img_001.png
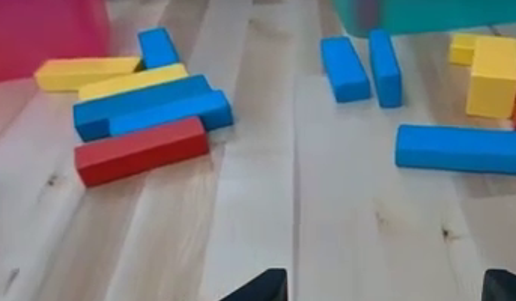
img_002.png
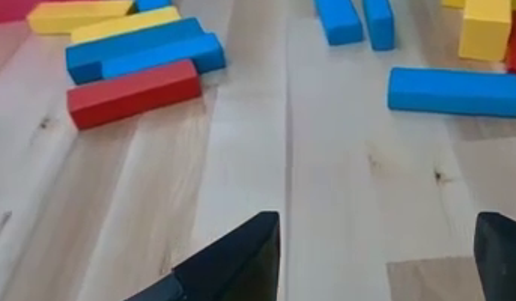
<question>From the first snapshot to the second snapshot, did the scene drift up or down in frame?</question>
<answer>Up</answer>
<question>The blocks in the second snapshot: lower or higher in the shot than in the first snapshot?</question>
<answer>Higher</answer>
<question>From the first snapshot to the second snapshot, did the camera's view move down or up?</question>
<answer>Down</answer>
